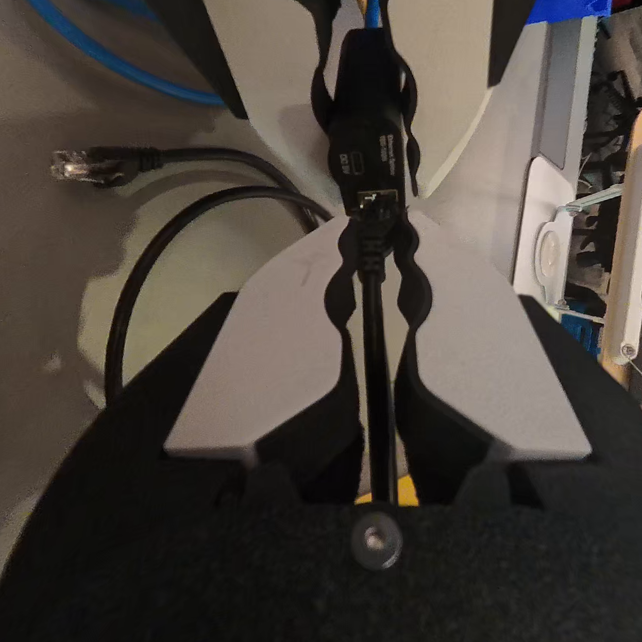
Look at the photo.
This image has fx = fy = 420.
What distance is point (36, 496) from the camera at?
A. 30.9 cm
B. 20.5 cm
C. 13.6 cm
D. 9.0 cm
B. 20.5 cm
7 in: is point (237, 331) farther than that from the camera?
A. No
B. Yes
A. No
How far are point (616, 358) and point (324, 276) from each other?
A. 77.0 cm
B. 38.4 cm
B. 38.4 cm
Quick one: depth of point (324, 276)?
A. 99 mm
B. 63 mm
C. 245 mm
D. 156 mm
A. 99 mm
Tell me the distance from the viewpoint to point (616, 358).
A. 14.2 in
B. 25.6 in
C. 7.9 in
A. 14.2 in
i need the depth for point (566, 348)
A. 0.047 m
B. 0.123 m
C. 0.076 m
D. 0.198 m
C. 0.076 m
